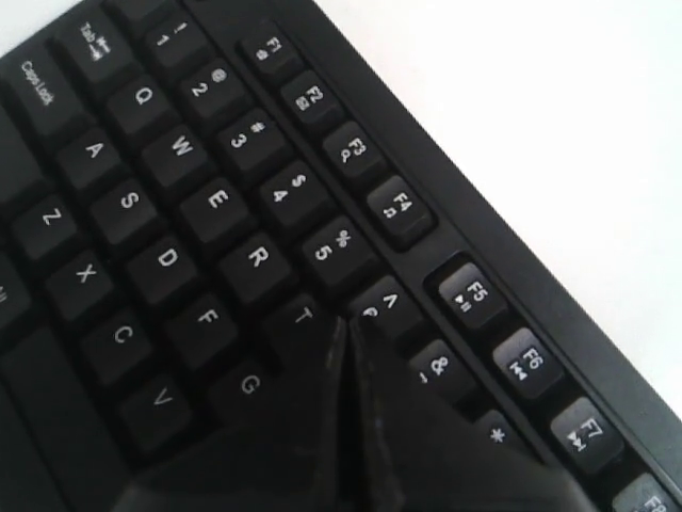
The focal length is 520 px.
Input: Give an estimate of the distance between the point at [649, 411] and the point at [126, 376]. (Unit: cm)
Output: 12.2 cm.
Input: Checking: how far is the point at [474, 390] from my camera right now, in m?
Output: 0.121 m.
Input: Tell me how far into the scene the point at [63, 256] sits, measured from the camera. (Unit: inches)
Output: 5.4 in.
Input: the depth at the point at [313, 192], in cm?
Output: 13.6 cm.
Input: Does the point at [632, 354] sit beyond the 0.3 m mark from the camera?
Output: No.
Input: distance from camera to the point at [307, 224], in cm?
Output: 13.4 cm.
